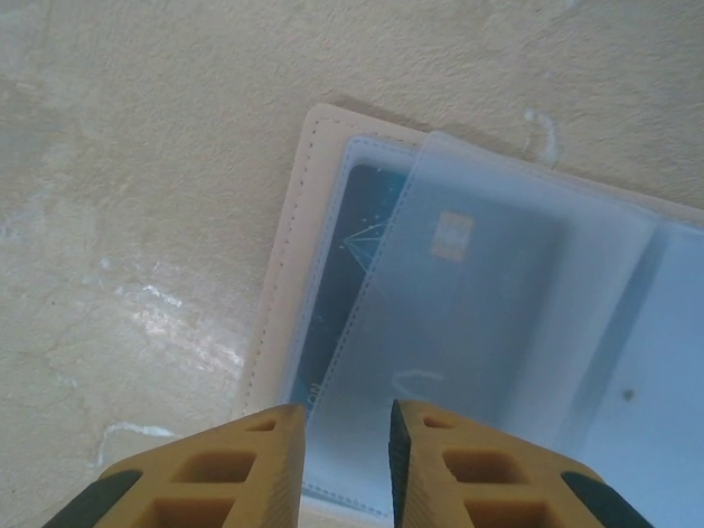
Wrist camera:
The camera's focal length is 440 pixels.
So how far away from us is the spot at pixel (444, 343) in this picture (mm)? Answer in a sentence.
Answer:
The distance from the camera to the spot at pixel (444, 343) is 107 mm.
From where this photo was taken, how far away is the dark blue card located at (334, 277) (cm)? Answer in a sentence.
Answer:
Measured from the camera, the dark blue card located at (334, 277) is 10.9 cm away.
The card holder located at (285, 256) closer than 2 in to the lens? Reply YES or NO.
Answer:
NO
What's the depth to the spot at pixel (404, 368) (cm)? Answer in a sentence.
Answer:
From where the picture was taken, the spot at pixel (404, 368) is about 10.9 cm away.
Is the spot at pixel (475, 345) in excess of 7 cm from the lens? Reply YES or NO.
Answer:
YES
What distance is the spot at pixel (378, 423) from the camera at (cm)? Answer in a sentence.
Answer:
In camera coordinates, the spot at pixel (378, 423) has a depth of 11.1 cm.
